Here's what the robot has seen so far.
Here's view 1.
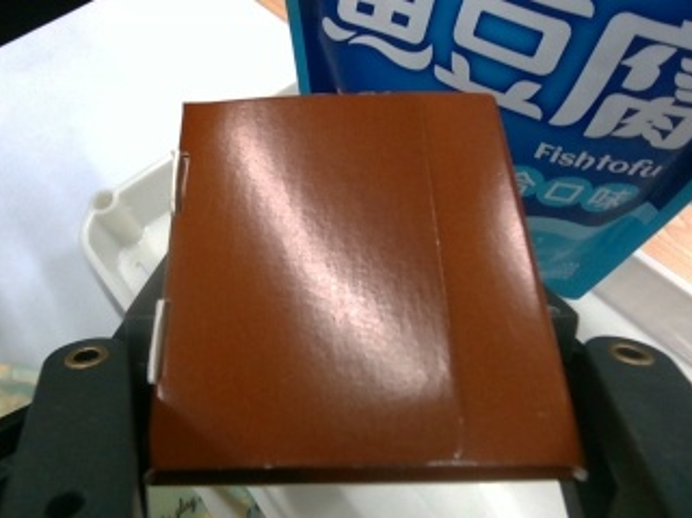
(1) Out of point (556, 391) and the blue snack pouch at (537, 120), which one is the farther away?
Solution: The more distant is the blue snack pouch at (537, 120).
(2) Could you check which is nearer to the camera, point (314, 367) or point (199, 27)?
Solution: I'd say point (314, 367).
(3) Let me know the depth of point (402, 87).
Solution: 175 mm.
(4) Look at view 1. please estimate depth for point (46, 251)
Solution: Roughly 279 mm from the viewpoint.
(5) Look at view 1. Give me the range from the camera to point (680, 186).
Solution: Approximately 166 mm.
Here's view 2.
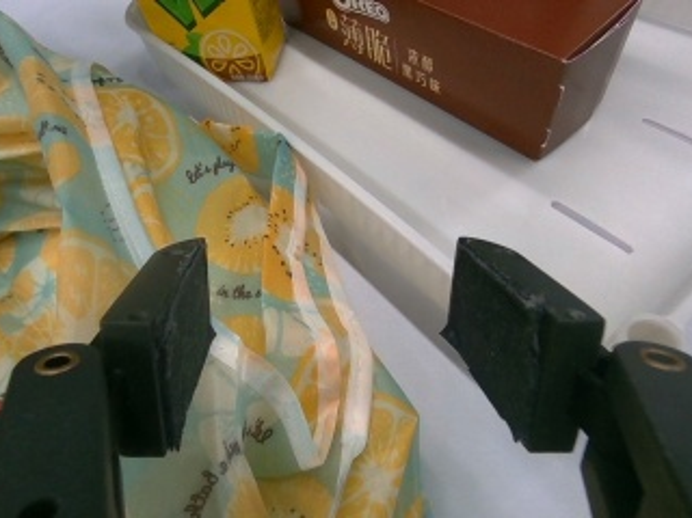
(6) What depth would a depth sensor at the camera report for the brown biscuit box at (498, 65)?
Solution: 197 mm or so.
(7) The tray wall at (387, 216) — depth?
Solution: About 170 mm.
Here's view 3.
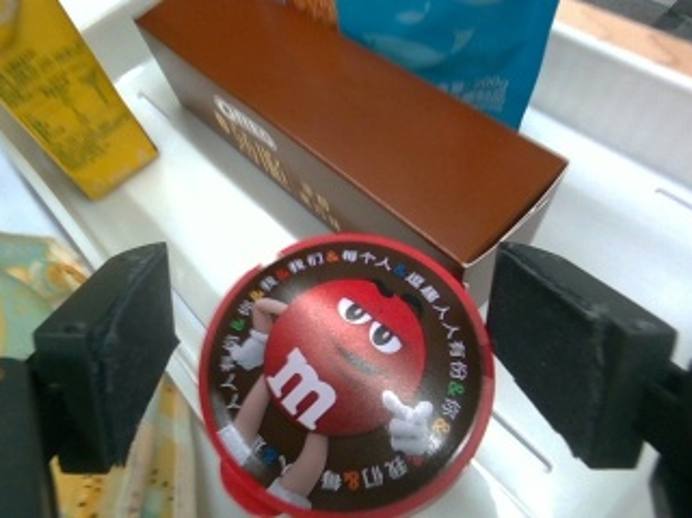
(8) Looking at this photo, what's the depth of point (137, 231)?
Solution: Around 214 mm.
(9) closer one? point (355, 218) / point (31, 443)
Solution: It looks like point (31, 443) is nearer.
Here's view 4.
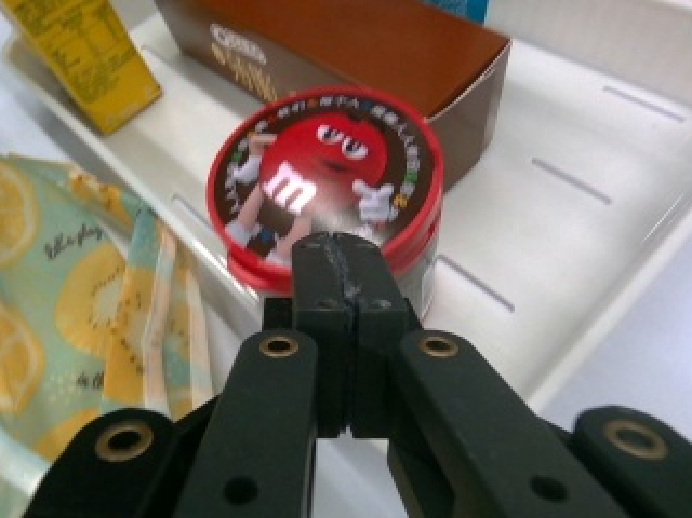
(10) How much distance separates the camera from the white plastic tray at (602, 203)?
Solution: Roughly 198 mm.
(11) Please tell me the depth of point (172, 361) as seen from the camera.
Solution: I'd estimate 154 mm.
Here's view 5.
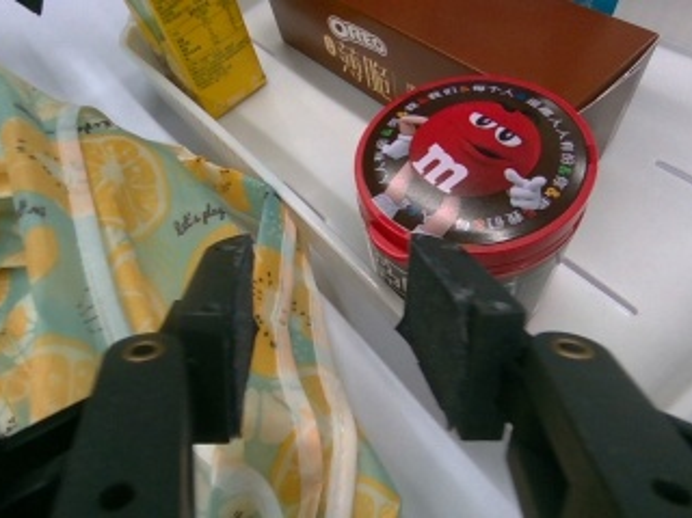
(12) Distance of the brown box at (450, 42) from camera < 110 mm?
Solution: No
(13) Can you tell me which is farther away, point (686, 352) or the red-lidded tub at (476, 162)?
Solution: Point (686, 352) is deeper.
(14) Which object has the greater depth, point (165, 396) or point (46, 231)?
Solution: Point (46, 231) lies farther out.
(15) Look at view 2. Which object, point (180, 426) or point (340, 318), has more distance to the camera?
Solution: I'd go with point (340, 318).
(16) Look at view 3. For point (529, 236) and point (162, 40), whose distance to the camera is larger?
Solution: Point (162, 40) is further.
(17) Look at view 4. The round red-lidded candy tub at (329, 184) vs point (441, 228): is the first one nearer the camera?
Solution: Yes
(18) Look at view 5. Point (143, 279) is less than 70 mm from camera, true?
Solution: No
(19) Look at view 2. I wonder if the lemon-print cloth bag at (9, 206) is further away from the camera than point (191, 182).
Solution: Yes
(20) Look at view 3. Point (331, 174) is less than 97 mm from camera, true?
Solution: No
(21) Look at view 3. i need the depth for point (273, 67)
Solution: The camera is 179 mm from point (273, 67).
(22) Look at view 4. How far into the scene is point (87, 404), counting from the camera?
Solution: Depth: 152 mm.
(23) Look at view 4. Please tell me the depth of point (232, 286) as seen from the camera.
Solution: It's about 157 mm away.
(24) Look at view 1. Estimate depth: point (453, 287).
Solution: Roughly 76 mm from the viewpoint.
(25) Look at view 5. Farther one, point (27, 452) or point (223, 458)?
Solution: The more distant is point (223, 458).
